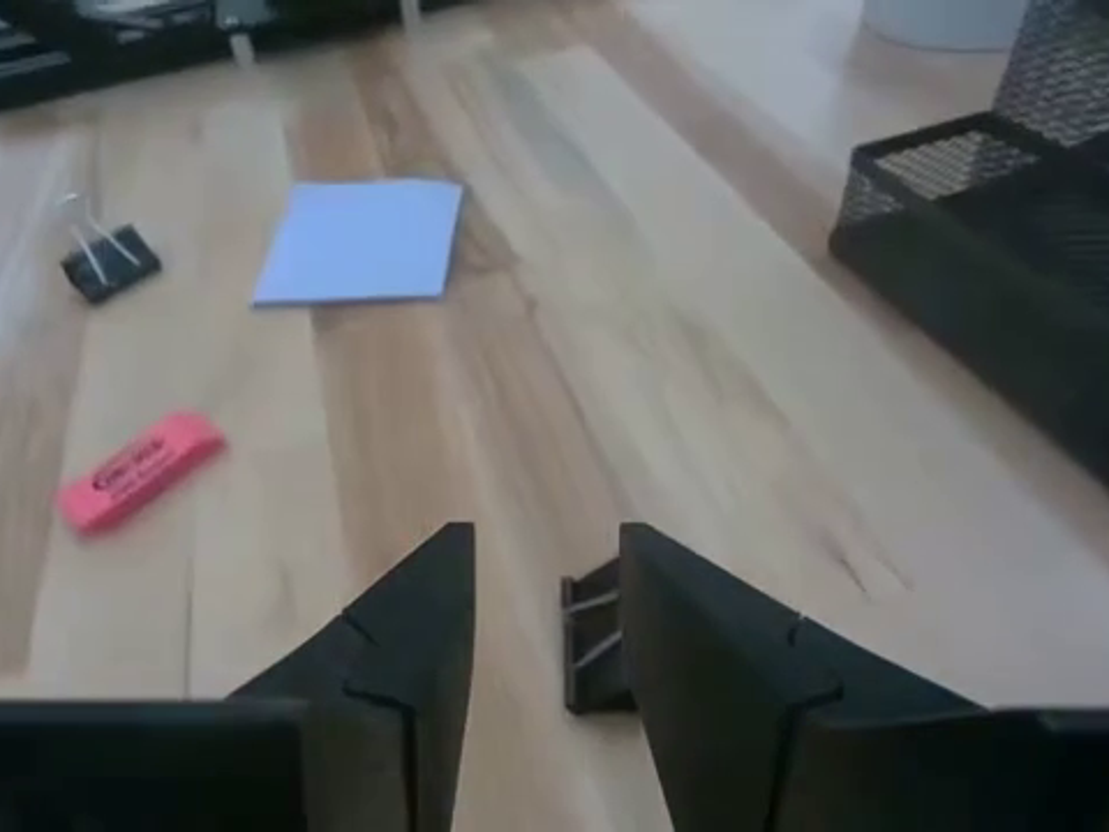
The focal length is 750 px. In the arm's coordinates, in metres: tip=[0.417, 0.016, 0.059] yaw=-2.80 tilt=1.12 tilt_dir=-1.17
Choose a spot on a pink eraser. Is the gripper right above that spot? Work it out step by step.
Pink eraser: pixel (100, 498)
Going straight down, the gripper lands at: (562, 741)
Gap right in the picture ≈ -0.132 m
Gap up in the picture ≈ 0.074 m
Picture right, in the arm's axes = (cos(yaw), sin(yaw)) = (cos(-2.80), sin(-2.80)) = (-0.942, -0.335)
Picture up, in the arm's axes = (-sin(yaw), cos(yaw)) = (0.335, -0.942)
Move = gap right · picture right + gap up · picture up = -0.132 · (-0.942, -0.335) + 0.074 · (0.335, -0.942) = (0.149, -0.025) m
New position = tip + move = (0.417, 0.016) + (0.149, -0.025) = (0.566, -0.009) m
Distance to move = √(0.149² + (-0.025)²) = 0.151 m
Lined up (within 0.02 m)? 0.151 ≥ 0.02, so no
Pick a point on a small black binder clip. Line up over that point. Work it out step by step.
Small black binder clip: pixel (112, 262)
Going straight down, the gripper lands at: (562, 741)
Gap right in the picture ≈ -0.169 m
Gap up in the picture ≈ 0.195 m
Picture right, in the arm's axes = (cos(yaw), sin(yaw)) = (cos(-2.80), sin(-2.80)) = (-0.942, -0.335)
Picture up, in the arm's axes = (-sin(yaw), cos(yaw)) = (0.335, -0.942)
Move = gap right · picture right + gap up · picture up = -0.169 · (-0.942, -0.335) + 0.195 · (0.335, -0.942) = (0.225, -0.127) m
New position = tip + move = (0.417, 0.016) + (0.225, -0.127) = (0.642, -0.111) m
Distance to move = √(0.225² + (-0.127)²) = 0.258 m
Lined up to begin with (within 0.02 m)? 0.258 ≥ 0.02, so no
